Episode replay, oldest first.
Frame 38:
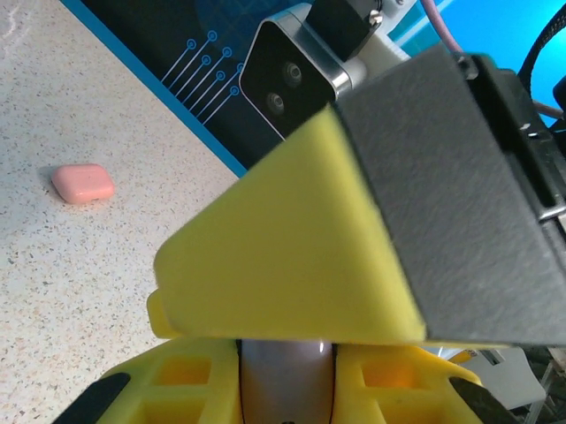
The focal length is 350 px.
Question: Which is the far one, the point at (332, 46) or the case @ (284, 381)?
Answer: The point at (332, 46) is farther.

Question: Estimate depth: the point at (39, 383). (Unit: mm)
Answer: Around 255 mm.

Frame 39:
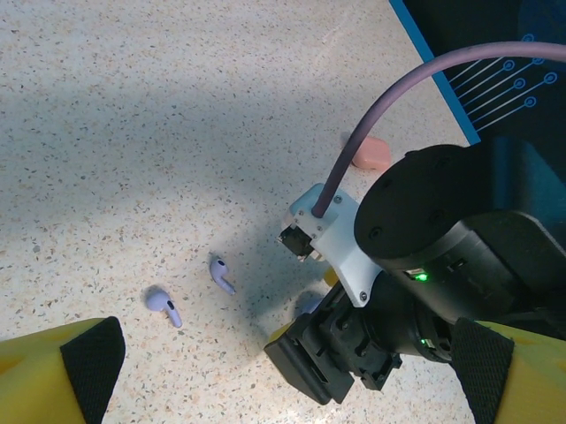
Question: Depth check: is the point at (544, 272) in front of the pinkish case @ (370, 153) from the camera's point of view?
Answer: Yes

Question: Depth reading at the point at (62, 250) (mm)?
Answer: Depth: 245 mm.

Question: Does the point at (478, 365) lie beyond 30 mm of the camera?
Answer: Yes

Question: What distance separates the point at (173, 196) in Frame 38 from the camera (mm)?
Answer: I'd estimate 488 mm.

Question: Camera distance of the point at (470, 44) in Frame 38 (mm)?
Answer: Roughly 543 mm from the viewpoint.

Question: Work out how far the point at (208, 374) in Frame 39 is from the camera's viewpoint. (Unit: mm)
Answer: I'd say 266 mm.

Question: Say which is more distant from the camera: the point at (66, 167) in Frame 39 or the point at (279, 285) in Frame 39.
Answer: The point at (279, 285) in Frame 39 is farther.

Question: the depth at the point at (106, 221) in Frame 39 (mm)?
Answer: The depth is 266 mm.

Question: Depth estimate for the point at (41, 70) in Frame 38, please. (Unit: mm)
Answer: Its depth is about 438 mm.

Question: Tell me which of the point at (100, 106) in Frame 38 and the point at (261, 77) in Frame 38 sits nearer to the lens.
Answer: That would be the point at (261, 77) in Frame 38.

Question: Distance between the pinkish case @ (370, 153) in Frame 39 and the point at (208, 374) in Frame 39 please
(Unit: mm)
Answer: roughly 303 mm

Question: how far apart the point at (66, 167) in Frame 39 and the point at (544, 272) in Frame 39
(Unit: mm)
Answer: Roughly 303 mm.

